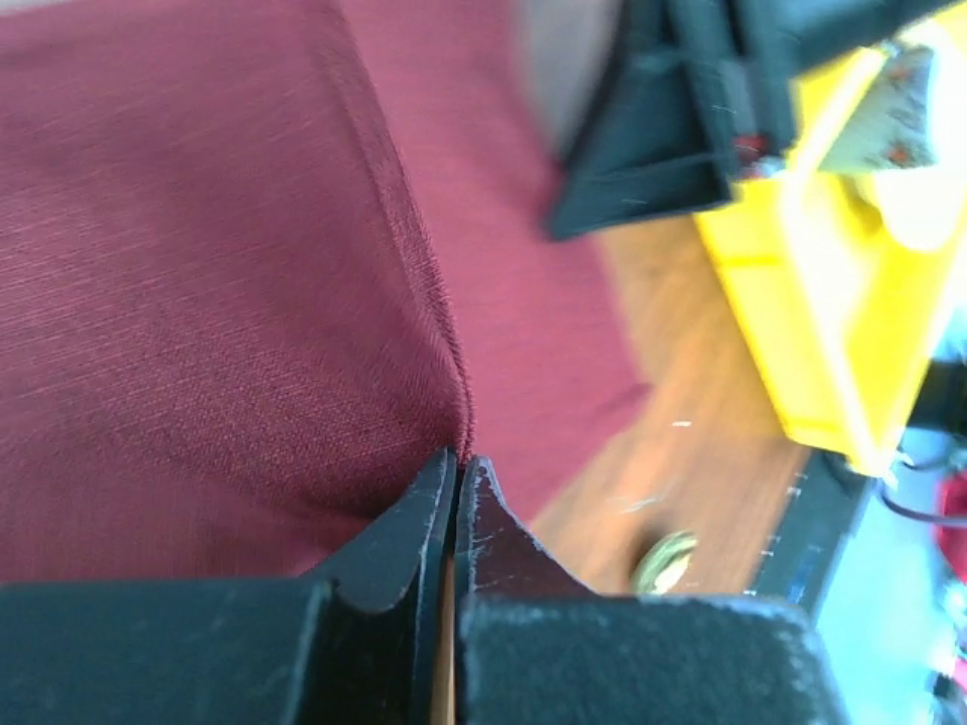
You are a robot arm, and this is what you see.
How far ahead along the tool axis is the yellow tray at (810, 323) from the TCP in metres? About 0.166 m
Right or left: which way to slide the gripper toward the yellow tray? Right
